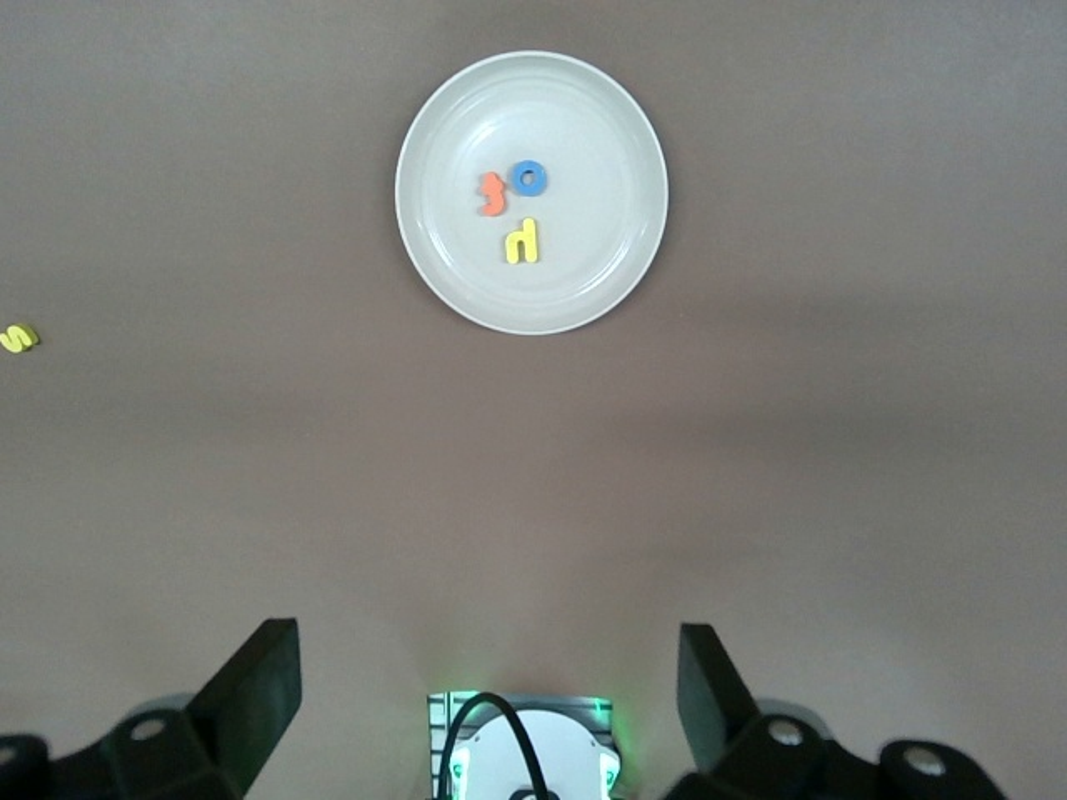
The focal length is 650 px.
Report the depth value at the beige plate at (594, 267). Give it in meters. 0.500 m.
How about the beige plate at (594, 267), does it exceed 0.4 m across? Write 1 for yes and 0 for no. 0
